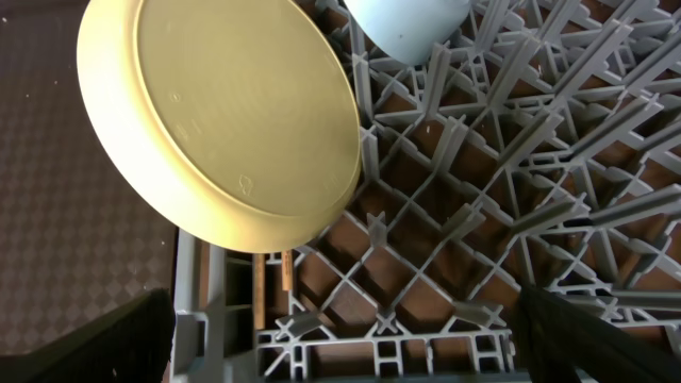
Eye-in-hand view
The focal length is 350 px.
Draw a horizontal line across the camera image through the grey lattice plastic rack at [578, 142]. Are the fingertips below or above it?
below
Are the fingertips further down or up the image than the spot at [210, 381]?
up
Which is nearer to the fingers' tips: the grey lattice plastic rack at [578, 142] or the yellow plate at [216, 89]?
yellow plate
